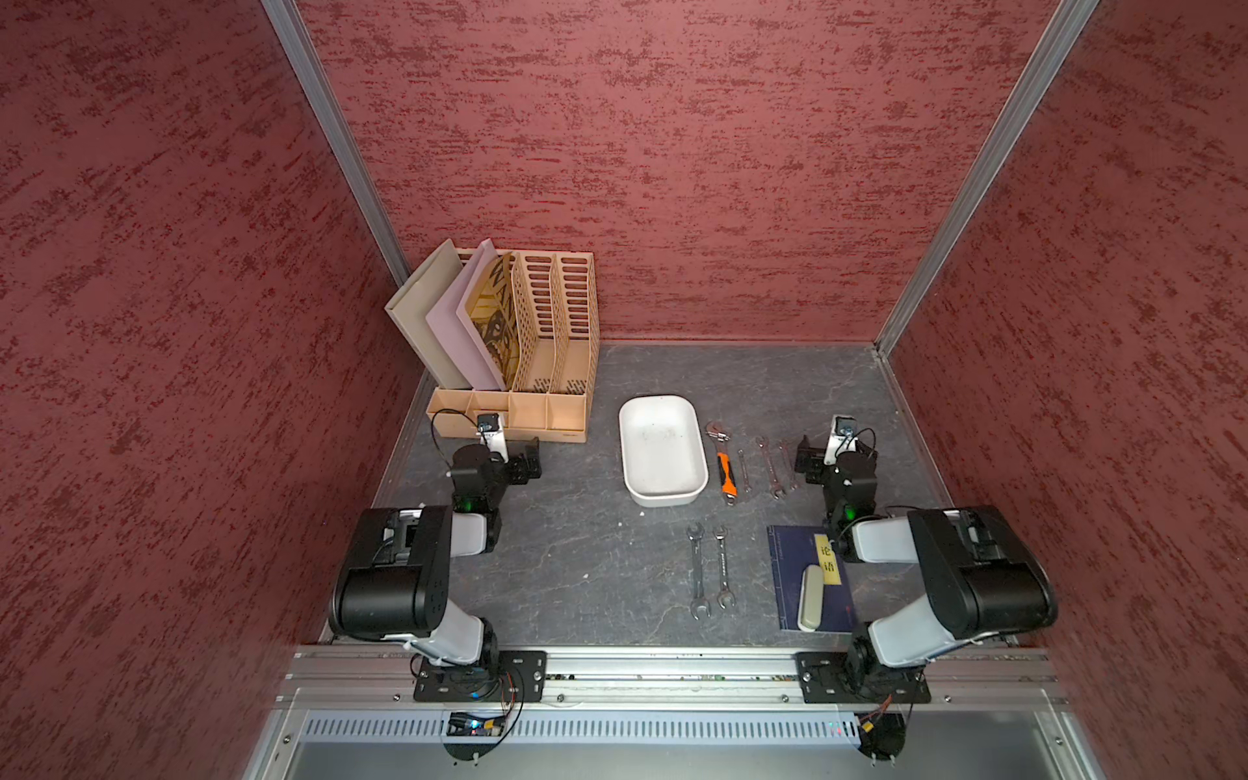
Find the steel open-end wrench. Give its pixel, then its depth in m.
(695, 532), 0.913 m
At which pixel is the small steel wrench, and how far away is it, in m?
(761, 444), 1.038 m
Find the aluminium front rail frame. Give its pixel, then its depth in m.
(614, 714), 0.740 m
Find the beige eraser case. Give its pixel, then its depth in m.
(810, 616), 0.776 m
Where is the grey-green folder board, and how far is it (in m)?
(409, 310), 0.890 m
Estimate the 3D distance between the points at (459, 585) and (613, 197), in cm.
79.6
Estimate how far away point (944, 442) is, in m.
1.040
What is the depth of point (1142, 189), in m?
0.629
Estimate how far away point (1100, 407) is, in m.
0.688
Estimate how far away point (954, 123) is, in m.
0.850
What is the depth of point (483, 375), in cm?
99.5
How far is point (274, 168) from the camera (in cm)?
71.8
